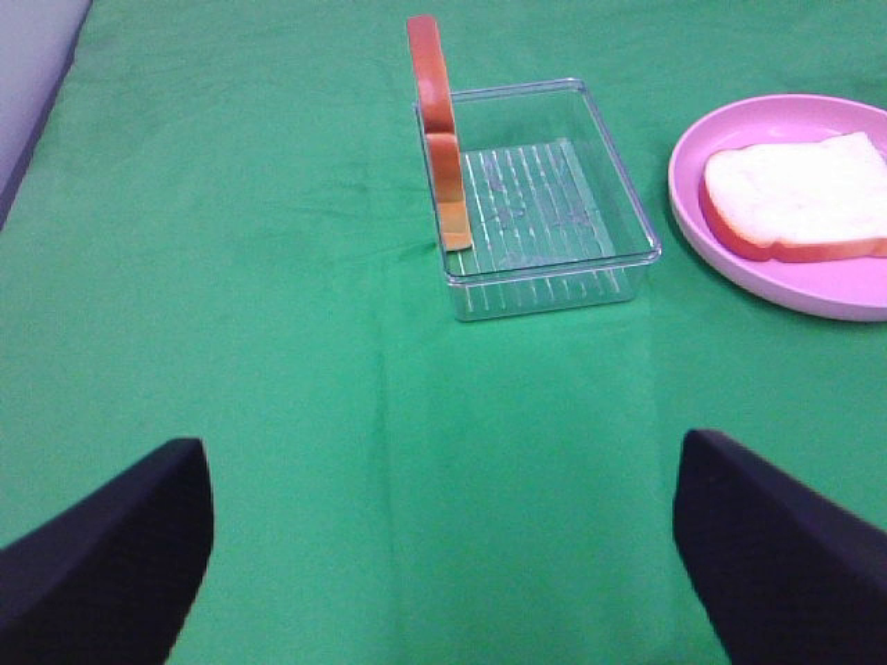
**Question:** Determine if the plate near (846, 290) is positioned left of the end effector.
**Answer:** No

**Question:** Determine if the bread near (783, 201) is positioned left of the end effector.
**Answer:** No

**Question:** How far should I advance the hand so its fingertips are level with the plate? Roughly is fine.
**Answer:** 31 centimetres along the approach axis.

**Question:** How far is the bread near (783, 201) from me, looking through this camera? Roughly is fine.
**Answer:** I'd say 46 centimetres.

